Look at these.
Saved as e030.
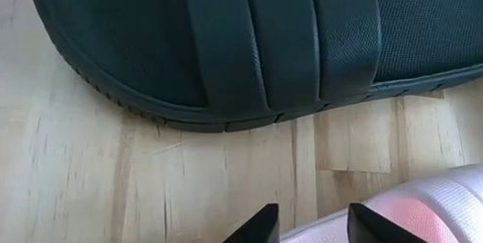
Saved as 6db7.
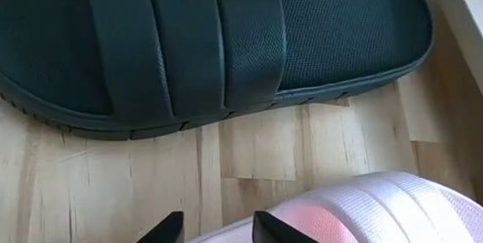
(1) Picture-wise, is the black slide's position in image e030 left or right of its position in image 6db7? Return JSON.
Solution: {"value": "right"}
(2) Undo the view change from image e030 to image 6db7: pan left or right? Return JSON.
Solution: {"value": "left"}
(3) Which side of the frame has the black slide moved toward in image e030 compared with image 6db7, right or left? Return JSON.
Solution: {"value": "right"}
